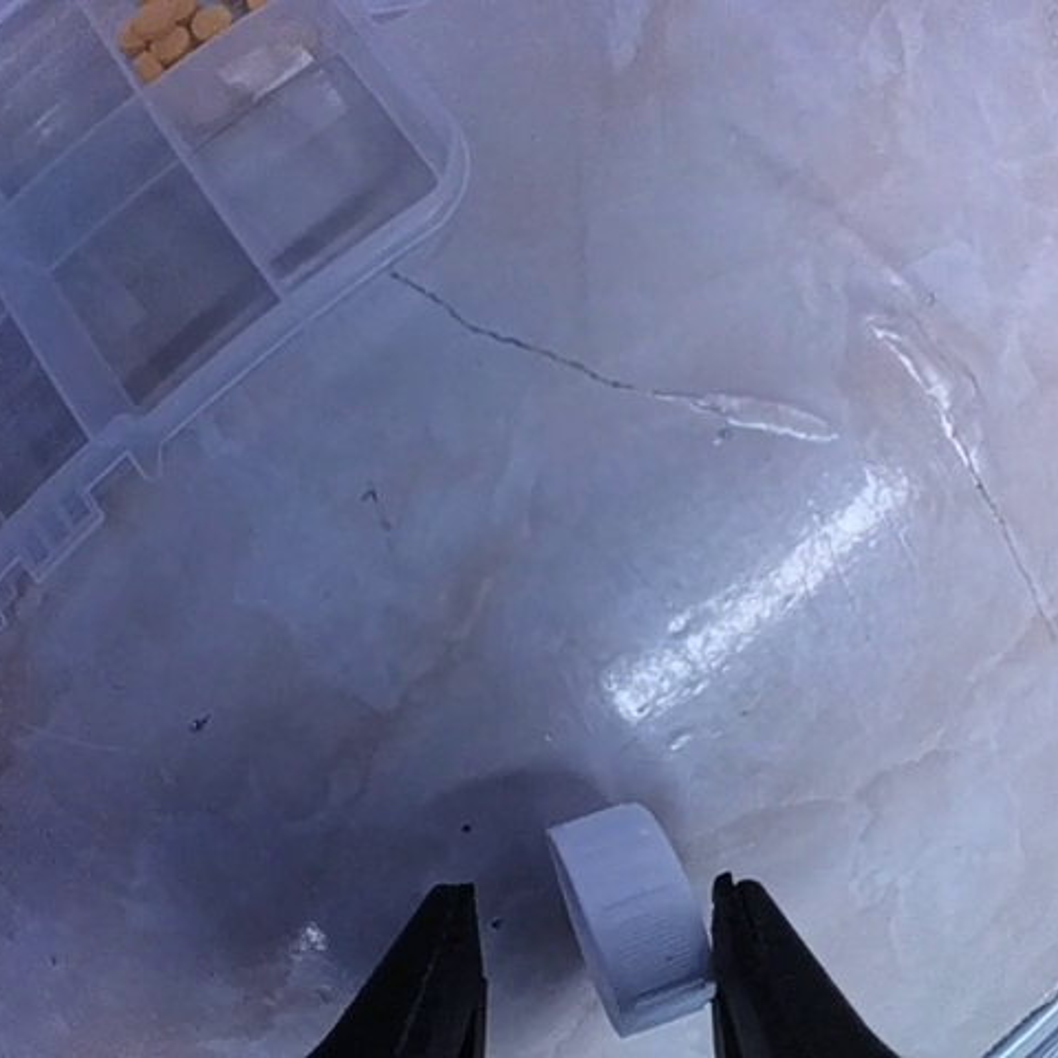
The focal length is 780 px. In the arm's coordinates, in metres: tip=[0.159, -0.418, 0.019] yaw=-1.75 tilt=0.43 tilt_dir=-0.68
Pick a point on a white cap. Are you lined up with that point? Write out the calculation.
White cap: pixel (635, 915)
Where the gripper would land: (596, 915)
Gap right in the image ≈ 0.003 m
Gap up in the image ≈ 0.005 m
Image right, in the arm's axes = (cos(yaw), sin(yaw)) = (cos(-1.75), sin(-1.75)) = (-0.178, -0.984)
Image up, in the arm's axes = (-sin(yaw), cos(yaw)) = (0.984, -0.178)
Move = gap right * image right + gap up * image up = 0.003 * (-0.178, -0.984) + 0.005 * (0.984, -0.178) = (0.004, -0.004) m
Goal = tip + move = (0.159, -0.418) + (0.004, -0.004) = (0.163, -0.422) m
Distance to move = sqrt(0.004^2 + (-0.004)^2) = 0.006 m
Lined up (within 0.02 m)? 0.006 < 0.02, so yes
